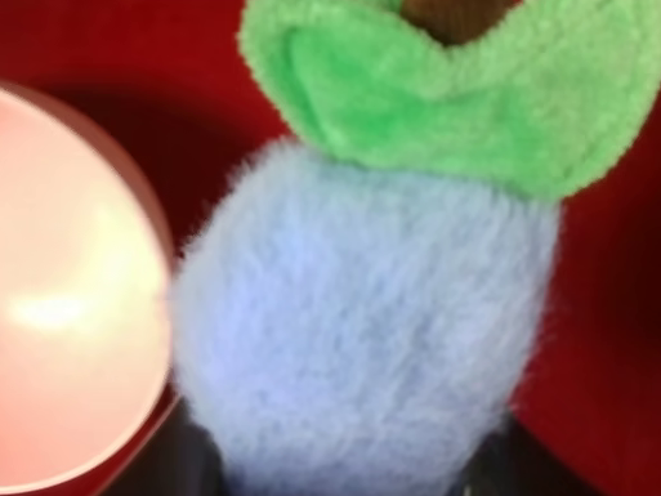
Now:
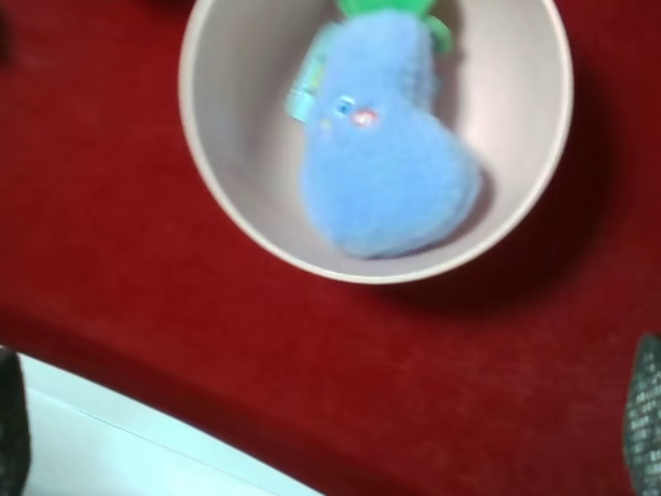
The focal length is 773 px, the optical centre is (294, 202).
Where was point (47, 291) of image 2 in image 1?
out of view
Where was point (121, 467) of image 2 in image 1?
out of view
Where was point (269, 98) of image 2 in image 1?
out of view
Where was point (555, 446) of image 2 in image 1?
out of view
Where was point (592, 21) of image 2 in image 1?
[238, 87]
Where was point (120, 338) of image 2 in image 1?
out of view
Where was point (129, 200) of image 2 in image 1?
out of view
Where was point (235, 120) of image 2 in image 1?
out of view
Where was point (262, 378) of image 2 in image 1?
out of view
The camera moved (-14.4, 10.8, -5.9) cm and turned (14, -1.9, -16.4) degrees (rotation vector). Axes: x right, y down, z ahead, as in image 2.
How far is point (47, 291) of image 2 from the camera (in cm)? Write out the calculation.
In image 1: out of view, so can't triangulate
Depth by eye ≈ 41.1 cm
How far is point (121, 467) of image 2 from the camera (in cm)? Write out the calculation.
In image 1: out of view, so can't triangulate
Depth by eye ≈ 55.3 cm
